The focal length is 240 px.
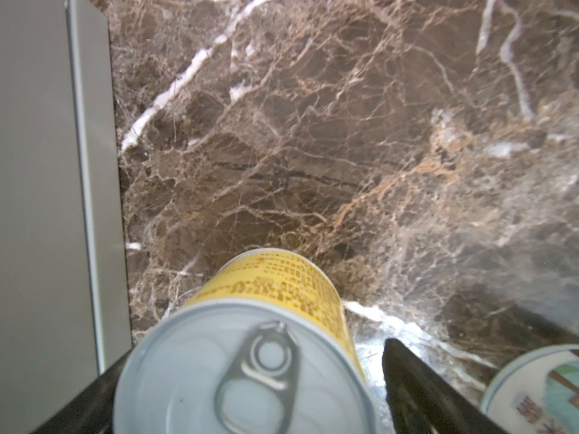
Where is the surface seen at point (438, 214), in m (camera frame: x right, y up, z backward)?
(0.067, 0.001, -0.117)

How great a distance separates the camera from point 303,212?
0.395 ft

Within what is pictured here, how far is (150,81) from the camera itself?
0.393ft

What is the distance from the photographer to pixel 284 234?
12.2 centimetres

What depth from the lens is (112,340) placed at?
0.390 ft

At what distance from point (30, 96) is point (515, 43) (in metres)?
0.20

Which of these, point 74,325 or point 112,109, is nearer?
point 74,325

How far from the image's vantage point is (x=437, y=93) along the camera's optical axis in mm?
113

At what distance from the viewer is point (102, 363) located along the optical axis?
0.11 meters

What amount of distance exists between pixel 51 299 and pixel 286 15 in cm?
15.5

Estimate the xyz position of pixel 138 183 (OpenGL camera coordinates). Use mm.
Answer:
(-82, 17, -124)

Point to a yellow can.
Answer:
[283,286]

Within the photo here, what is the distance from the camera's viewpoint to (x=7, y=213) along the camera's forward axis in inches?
3.00

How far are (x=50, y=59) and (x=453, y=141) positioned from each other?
0.577 ft

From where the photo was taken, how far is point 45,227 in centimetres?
8.9
